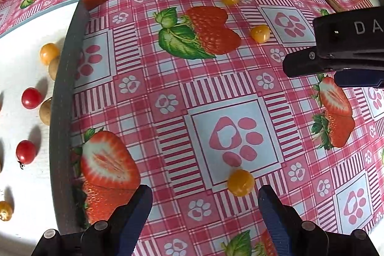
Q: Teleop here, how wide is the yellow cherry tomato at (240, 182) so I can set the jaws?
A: around 2.2 centimeters
